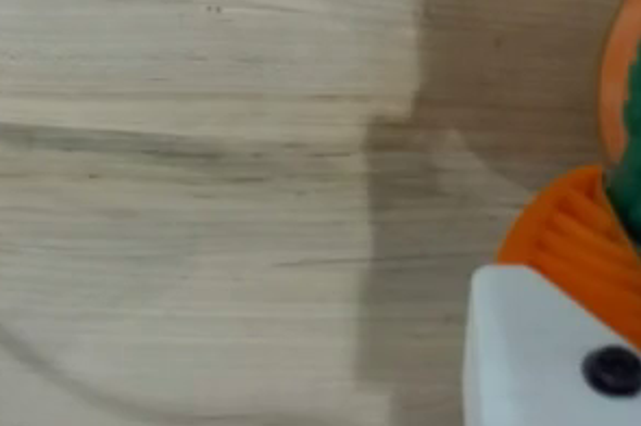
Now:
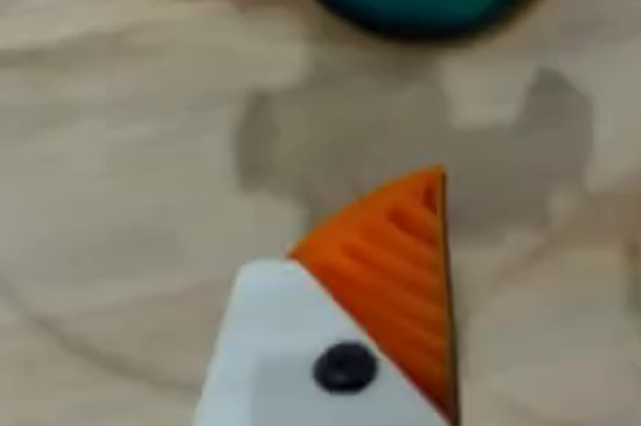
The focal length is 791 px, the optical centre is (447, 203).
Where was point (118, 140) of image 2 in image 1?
[298, 284]
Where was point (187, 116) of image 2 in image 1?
[398, 272]
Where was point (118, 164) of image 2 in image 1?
[289, 315]
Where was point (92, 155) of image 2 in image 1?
[258, 296]
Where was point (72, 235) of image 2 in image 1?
[204, 394]
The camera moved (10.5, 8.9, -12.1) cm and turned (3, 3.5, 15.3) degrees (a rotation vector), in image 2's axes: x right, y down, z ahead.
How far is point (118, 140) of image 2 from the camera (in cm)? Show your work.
In image 1: (298, 284)
Lens distortion: small
With the camera's turn undone = (298, 284) rotated by (-3, -3.5, -15.3) degrees = (279, 371)
Parallax in y = 371 - 140 = 231 px
Pixels from centre = 371 - 203 = 168 px
Depth = (focal length * move down - pixels from centre * move ahead) / parallax = (791 * 8.9 - 168 * (-12.1)) / 231 = (7039.9 - (-2032.8)) / 231 = 9072.7 / 231 = 39.3 cm
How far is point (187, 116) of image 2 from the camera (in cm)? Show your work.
In image 1: (398, 272)
Lens distortion: small
With the camera's turn undone = (398, 272) rotated by (-3, -3.5, -15.3) degrees = (375, 331)
Parallax in y = 331 - 116 = 215 px
Pixels from centre = 331 - 203 = 128 px
Depth = (focal length * move down - pixels from centre * move ahead) / parallax = (791 * 8.9 - 128 * (-12.1)) / 215 = (7039.9 - (-1548.8)) / 215 = 8588.7 / 215 = 39.9 cm
